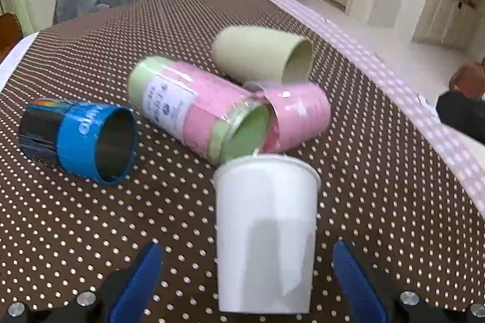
Prompt: Give the depth of the pink-and-green cup at pixel (196, 109) relative to the camera.
A) 32 cm B) 12 cm C) 52 cm D) 19 cm
Response: D) 19 cm

Prompt: What's the minimum gripper opening that fits around the white paper cup at pixel (265, 235)?
A) 6 cm B) 3 cm
Response: A) 6 cm

Prompt: Order the blue can and the pink cup at pixel (296, 114) by distance to the camera: which is closest?
A) the blue can B) the pink cup
Response: A) the blue can

Prompt: Depth reading at the pale green cup at pixel (261, 55)?
A) 55 cm B) 12 cm C) 26 cm
Response: C) 26 cm

Prompt: Work out which of the brown dotted tablecloth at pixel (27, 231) and the white paper cup at pixel (265, 235) is closer to the camera.
A) the white paper cup B) the brown dotted tablecloth
Response: A) the white paper cup

Prompt: Work out how far the blue can at pixel (83, 140) is from the brown dotted tablecloth.
A) 50 cm B) 11 cm C) 23 cm D) 5 cm
Response: B) 11 cm

